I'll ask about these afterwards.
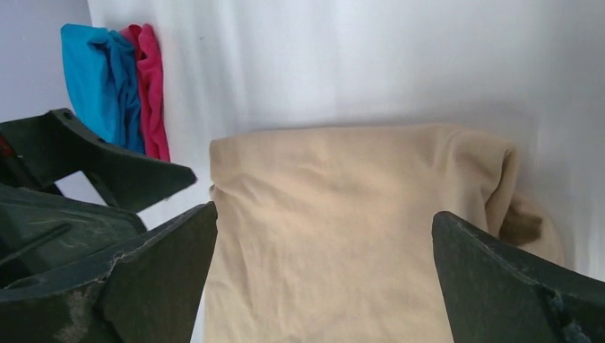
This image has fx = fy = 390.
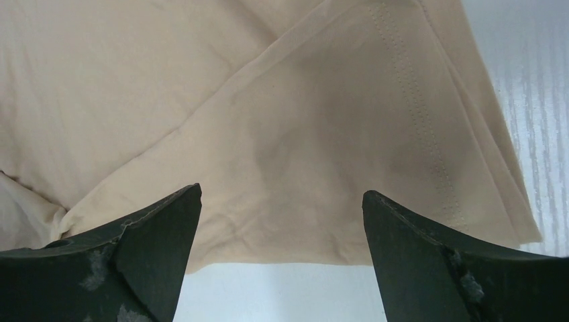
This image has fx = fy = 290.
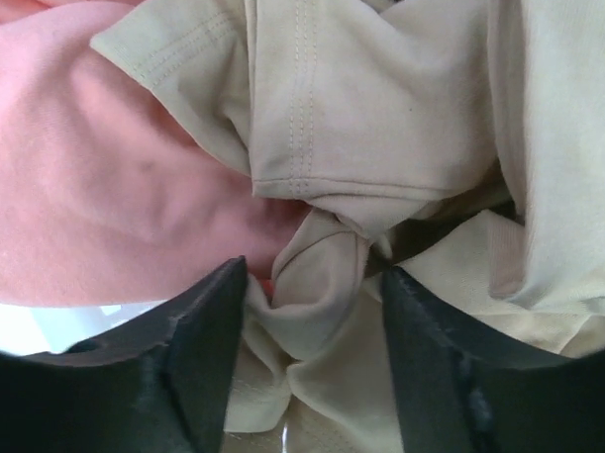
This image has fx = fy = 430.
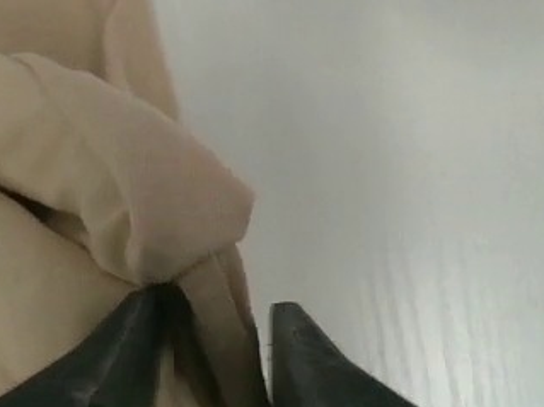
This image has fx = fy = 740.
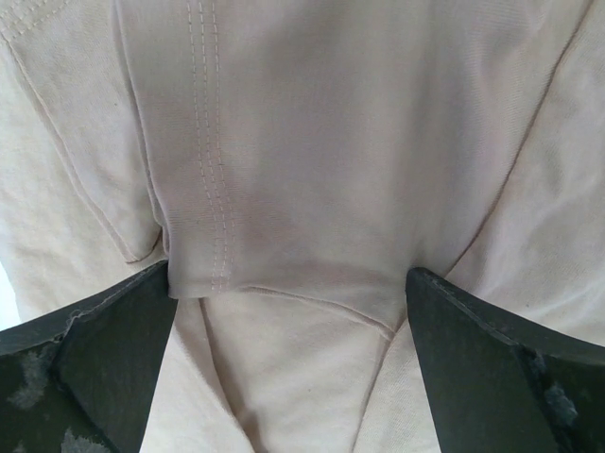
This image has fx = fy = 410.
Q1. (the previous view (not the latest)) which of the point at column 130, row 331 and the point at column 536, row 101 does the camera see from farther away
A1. point at column 536, row 101

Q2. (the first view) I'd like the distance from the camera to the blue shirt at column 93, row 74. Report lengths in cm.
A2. 47.9

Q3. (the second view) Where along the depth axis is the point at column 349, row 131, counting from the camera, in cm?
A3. 17.9

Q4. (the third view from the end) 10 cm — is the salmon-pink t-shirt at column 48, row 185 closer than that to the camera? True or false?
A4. False.

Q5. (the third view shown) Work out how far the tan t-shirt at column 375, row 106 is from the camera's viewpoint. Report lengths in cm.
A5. 12.3

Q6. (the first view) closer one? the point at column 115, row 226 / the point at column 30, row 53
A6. point at column 115, row 226

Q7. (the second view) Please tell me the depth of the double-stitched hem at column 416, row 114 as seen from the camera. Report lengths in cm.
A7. 16.0

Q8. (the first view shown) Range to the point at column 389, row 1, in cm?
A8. 19.5

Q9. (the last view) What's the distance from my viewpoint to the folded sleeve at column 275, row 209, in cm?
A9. 13.6

